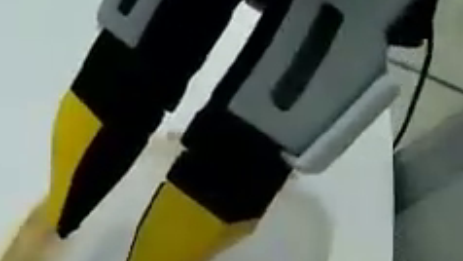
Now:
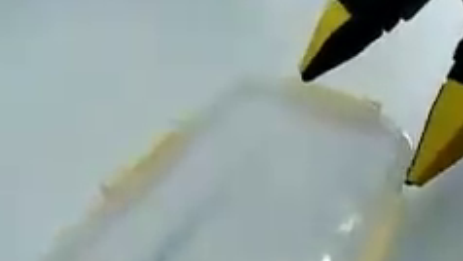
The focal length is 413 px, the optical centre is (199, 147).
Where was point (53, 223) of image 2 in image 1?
out of view
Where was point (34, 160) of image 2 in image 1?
out of view
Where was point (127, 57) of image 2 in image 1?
out of view
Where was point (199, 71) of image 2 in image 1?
[54, 75]
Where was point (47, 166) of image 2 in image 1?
out of view
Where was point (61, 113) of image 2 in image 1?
out of view
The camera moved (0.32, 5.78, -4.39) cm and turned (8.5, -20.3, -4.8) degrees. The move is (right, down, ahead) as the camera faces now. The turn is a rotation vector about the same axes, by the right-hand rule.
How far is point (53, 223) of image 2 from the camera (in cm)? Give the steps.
Same point in image 1: out of view, so can't triangulate
Estimated depth ~ 24.9 cm
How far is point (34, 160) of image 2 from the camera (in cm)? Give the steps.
Same point in image 1: out of view, so can't triangulate
Estimated depth ~ 29.6 cm
